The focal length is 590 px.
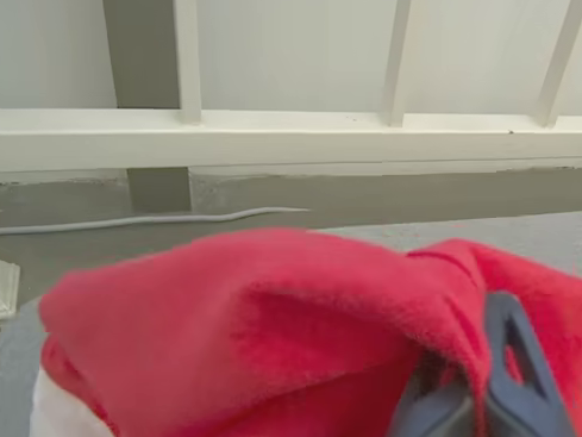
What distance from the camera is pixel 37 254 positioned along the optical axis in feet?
2.077

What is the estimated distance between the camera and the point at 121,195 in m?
0.718

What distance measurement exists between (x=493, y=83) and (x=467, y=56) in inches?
2.66

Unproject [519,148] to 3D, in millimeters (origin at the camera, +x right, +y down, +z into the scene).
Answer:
(245, -79, 608)

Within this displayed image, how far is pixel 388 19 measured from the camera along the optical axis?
2.535ft

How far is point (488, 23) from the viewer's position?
79.5 centimetres

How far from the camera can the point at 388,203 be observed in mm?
761

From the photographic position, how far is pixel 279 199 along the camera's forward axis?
2.429ft

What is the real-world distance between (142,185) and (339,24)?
31.1 cm

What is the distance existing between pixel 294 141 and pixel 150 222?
204 millimetres

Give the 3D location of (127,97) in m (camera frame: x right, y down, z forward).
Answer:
(-0.177, -0.135, 0.741)

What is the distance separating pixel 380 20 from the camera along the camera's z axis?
0.771m

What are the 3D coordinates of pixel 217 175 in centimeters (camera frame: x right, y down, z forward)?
(-8.5, -5.0, 76.5)

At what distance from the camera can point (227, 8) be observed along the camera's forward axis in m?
0.739

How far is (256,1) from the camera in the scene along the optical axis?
739mm
